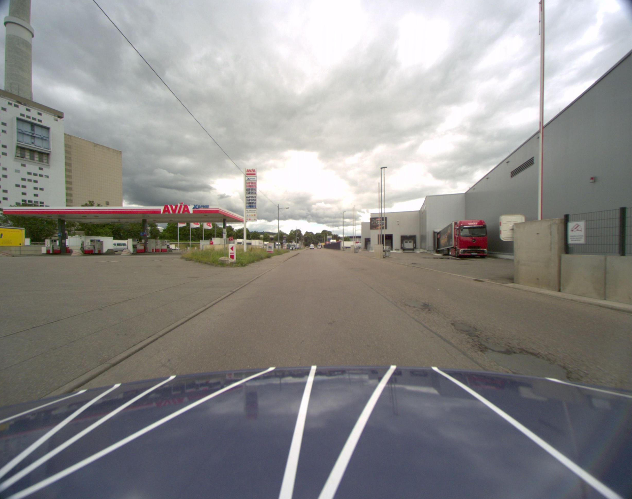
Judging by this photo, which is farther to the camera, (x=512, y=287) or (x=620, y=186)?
(x=620, y=186)

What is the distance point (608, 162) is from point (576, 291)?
1030 cm

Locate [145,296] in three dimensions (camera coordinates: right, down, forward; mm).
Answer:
(-5407, 1478, 7403)

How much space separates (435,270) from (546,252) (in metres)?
5.81

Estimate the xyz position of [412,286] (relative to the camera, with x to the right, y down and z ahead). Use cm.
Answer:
(347, 132, 853)

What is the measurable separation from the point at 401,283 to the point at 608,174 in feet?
39.2

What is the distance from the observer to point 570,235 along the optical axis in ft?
20.9

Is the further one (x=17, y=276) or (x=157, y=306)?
(x=17, y=276)

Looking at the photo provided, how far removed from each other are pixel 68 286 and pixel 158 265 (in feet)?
23.8

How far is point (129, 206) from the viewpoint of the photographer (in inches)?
1026

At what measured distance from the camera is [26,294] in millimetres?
8032

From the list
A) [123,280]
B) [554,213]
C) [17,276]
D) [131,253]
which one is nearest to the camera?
[123,280]

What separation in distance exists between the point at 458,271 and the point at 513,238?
391cm

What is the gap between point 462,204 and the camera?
122 ft

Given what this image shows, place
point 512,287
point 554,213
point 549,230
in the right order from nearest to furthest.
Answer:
point 549,230
point 512,287
point 554,213

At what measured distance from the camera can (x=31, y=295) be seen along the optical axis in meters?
7.73

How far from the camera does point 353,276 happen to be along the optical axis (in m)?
11.3

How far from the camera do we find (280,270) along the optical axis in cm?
1547

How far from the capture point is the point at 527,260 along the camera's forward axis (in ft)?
24.9

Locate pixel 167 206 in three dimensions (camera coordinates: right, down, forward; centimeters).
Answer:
(-1650, -472, 2592)

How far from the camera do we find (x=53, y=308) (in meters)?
6.04

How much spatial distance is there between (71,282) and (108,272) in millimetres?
3063

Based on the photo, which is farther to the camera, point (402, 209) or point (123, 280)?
point (402, 209)
